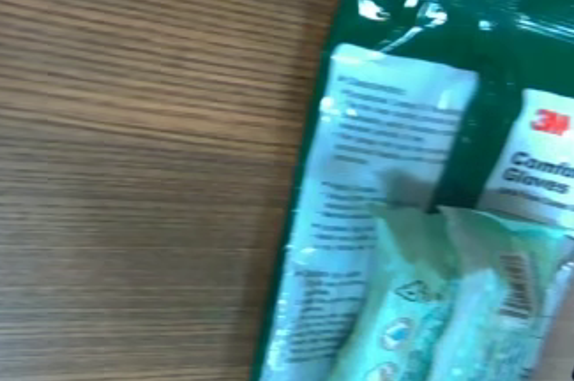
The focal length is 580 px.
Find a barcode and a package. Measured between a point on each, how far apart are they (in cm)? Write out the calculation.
Barcode: pixel (514, 261), depth ≈ 19.8 cm
Package: pixel (491, 64), depth ≈ 19.5 cm
Offset across the image ≈ 6.8 cm
Depth offset = 19.8 - 19.5 = 0.3 cm
Straight-line distance = sqrt(offset across the image^2 + depth offset^2) = sqrt(6.8^2 + 0.3^2) = 6.8 cm
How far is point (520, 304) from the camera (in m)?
0.196
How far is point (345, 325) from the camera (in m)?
0.206
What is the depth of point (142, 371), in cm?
20.9
